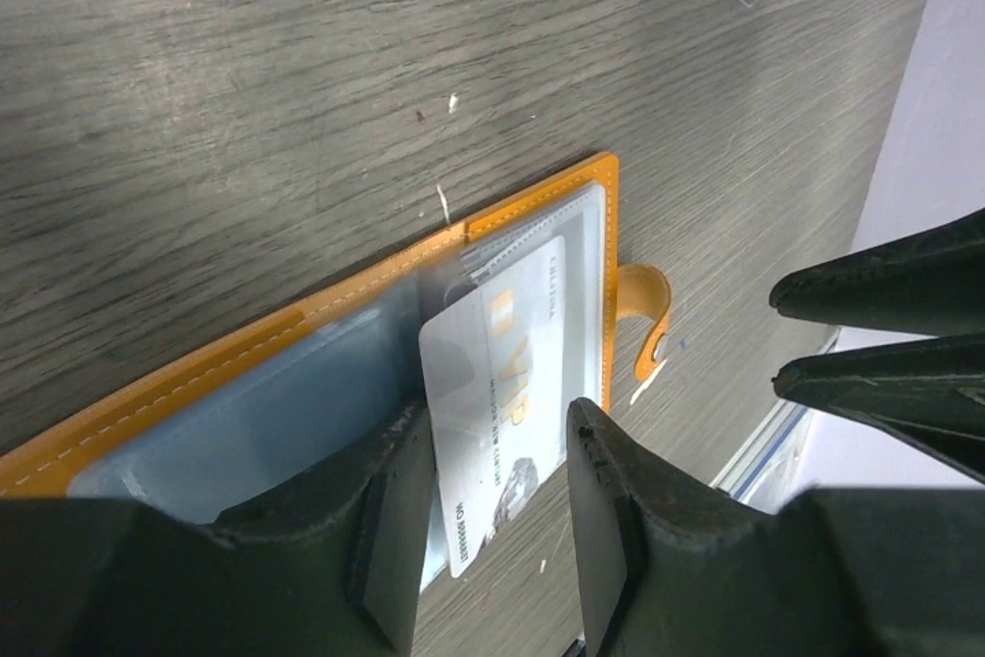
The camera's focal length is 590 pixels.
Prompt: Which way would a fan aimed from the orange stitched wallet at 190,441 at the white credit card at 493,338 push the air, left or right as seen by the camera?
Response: Right

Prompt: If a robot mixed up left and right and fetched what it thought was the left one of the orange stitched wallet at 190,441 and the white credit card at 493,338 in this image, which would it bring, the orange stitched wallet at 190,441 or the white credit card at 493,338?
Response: The white credit card

